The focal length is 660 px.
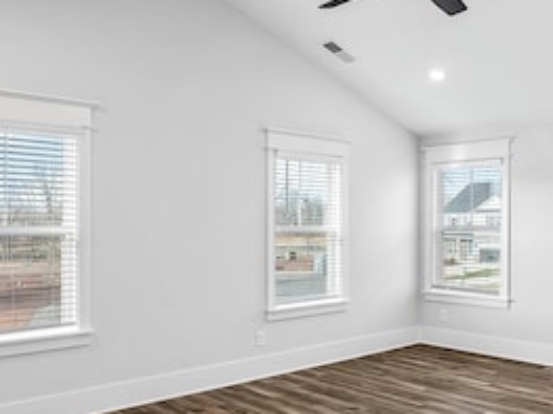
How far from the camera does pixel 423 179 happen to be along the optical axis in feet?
24.5

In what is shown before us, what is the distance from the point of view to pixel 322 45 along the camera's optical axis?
6.04m

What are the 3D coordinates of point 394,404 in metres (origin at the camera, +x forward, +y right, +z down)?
(4.96, 0.91, 1.53)

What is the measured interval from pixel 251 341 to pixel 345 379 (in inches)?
35.8

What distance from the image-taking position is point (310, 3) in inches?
213

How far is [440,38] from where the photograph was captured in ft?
17.6

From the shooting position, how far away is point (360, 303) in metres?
6.80

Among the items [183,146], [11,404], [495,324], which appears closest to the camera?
[11,404]

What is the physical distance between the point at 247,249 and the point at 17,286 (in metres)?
1.96

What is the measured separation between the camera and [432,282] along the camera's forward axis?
7.37 meters

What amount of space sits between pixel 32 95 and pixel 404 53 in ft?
10.0

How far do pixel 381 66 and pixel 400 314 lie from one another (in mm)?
2779

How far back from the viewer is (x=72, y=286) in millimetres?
4833

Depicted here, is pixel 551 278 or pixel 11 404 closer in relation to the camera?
pixel 11 404

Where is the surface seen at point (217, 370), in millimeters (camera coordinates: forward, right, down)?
(5551, -486, 1393)

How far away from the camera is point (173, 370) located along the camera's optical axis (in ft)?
17.4

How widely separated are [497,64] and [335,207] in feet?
6.82

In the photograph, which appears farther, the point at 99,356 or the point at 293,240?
the point at 293,240

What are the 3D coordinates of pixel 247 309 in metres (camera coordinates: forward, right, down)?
(5.81, -0.25, 0.92)

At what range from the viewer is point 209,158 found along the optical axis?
5604 millimetres

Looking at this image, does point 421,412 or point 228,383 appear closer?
point 421,412

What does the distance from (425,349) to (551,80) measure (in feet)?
10.1

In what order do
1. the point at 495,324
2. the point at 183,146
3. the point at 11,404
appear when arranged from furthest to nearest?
the point at 495,324
the point at 183,146
the point at 11,404
